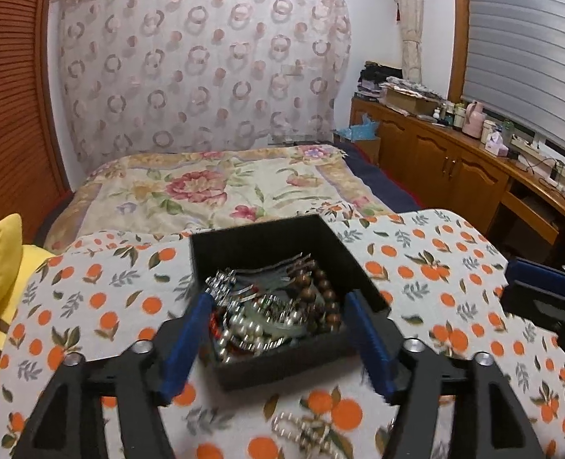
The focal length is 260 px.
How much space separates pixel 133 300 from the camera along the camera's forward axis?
8.83 inches

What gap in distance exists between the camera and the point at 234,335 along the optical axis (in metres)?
0.19

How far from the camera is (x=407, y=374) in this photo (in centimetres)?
6.1

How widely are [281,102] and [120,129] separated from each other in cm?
129.3

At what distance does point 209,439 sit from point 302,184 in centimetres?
101.5

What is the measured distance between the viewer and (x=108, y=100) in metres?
1.43

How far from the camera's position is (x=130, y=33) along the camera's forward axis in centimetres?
119.9

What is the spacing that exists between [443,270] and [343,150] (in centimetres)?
125.0

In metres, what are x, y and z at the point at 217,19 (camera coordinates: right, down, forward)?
(-0.461, -1.522, 1.370)

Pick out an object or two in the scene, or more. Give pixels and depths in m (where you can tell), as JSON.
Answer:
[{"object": "orange-print cloth", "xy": [426, 263], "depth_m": 0.293}, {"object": "black open box", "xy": [334, 238], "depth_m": 0.235}, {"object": "silver bead chain", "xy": [304, 440]}, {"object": "floral bedspread", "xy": [216, 187], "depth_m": 1.019}]

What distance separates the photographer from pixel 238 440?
0.14 meters

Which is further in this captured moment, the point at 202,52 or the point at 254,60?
the point at 254,60

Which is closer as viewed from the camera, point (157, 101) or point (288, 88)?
point (157, 101)

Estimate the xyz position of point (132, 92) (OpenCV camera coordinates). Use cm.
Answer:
(-109.6, -100.8, 147.7)

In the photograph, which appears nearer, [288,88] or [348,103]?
[288,88]

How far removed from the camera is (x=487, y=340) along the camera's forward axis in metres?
0.20

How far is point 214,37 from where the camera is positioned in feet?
4.76

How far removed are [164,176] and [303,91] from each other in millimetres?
1367
